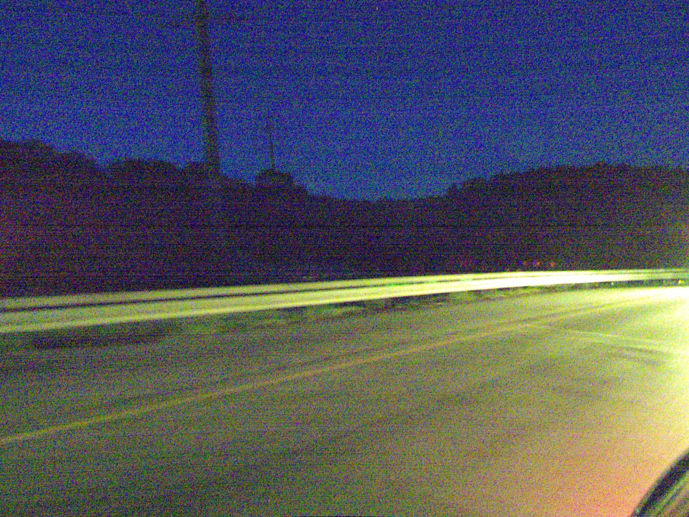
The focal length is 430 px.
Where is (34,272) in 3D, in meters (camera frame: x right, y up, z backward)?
(-28.47, -1.28, -39.03)

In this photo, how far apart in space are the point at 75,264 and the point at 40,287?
5806mm

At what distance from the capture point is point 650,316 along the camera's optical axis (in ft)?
35.0

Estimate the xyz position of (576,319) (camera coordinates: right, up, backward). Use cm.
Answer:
(549, -139, -1016)

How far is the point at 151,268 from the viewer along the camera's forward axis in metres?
46.5

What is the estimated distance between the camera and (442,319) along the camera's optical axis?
33.6ft

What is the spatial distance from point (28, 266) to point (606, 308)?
1666 inches

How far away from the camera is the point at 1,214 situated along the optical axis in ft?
249

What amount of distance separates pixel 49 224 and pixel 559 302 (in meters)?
87.6

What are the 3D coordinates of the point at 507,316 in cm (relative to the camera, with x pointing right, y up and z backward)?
(408, -138, -1072)

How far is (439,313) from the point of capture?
37.3 ft

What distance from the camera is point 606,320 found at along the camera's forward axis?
397 inches

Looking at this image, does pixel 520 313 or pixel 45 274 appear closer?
pixel 520 313

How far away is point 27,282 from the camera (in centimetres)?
3696

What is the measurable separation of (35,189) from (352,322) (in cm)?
8393

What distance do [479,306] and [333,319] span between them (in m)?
4.99

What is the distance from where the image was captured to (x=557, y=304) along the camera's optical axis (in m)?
13.3

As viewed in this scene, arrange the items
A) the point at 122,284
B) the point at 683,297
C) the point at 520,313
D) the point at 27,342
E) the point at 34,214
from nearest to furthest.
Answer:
the point at 27,342
the point at 520,313
the point at 683,297
the point at 122,284
the point at 34,214

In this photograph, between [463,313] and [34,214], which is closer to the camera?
[463,313]

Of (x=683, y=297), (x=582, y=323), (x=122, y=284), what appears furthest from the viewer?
(x=122, y=284)

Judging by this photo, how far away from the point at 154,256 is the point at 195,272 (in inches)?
317

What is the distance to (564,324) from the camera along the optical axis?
961cm

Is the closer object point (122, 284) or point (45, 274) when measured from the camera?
point (45, 274)
